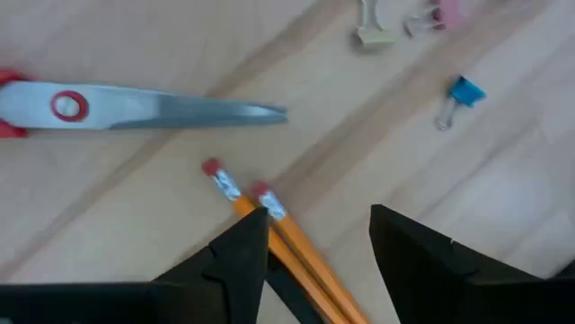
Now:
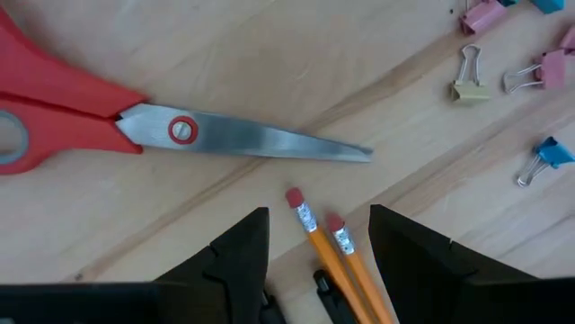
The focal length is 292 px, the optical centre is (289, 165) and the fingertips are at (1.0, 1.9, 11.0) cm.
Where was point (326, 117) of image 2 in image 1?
[232, 79]
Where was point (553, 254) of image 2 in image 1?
[482, 199]
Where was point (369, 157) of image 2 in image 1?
[285, 117]
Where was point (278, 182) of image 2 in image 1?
[194, 154]
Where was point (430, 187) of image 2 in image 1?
[354, 142]
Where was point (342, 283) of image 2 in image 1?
[280, 252]
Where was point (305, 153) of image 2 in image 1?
[216, 120]
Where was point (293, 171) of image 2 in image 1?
[207, 140]
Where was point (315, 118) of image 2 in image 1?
[220, 81]
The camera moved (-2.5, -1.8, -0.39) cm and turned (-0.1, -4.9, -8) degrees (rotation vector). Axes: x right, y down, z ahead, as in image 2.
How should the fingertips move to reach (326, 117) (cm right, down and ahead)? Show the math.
Same point in image 1: (232, 79)
Lens distortion: small
Corrected for the turn = (232, 79) rotated by (0.1, 4.9, 8) degrees = (270, 74)
Shift in x = 270 − 326 = -56 px
Pixels from centre = 270 − 289 = -19 px
Depth = (focal length × move right − pixels from centre × move ahead) / shift = (292 × (-2.5) − (-19) × (-0.39)) / (-56) = (-730 − 7.41) / (-56) = -737.41 / (-56) = 13.2 cm
Right of the camera = (x − centre x) × depth / focal length = (326 − 289) × 13.2 / 292 = 1.7 cm
Down from the camera = (y − centre y) × depth / focal length = (117 − 165) × 13.2 / 292 = -2.2 cm
From the fingertips = (right, down, depth) − fingertips = (1.7, -2.2, 13.2) − (1.0, 1.9, 11.0) = (0.7, -4.1, 2.2) cm
Would closing now pinch that exact spot? no
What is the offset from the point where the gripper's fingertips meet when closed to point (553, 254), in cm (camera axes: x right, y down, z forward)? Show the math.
Same point in image 1: (482, 199)
Lens distortion: small
Corrected for the turn = (482, 199) rotated by (0.1, 4.9, 8) degrees = (513, 231)
Shift in x = 513 − 553 = -40 px
Pixels from centre = 513 − 289 = 224 px
Depth = (focal length × move right − pixels from centre × move ahead) / shift = (292 × (-2.5) − 224 × (-0.39)) / (-40) = (-730 − (-87.36)) / (-40) = -642.64 / (-40) = 16.1 cm
Right of the camera ≈ 14.8 cm
Down from the camera ≈ 5.0 cm
From the fingertips = (right, down, depth) − fingertips = (14.8, 5.0, 16.1) − (1.0, 1.9, 11.0) = (13.8, 3.1, 5.1) cm
Would closing now pinch that exact spot? no
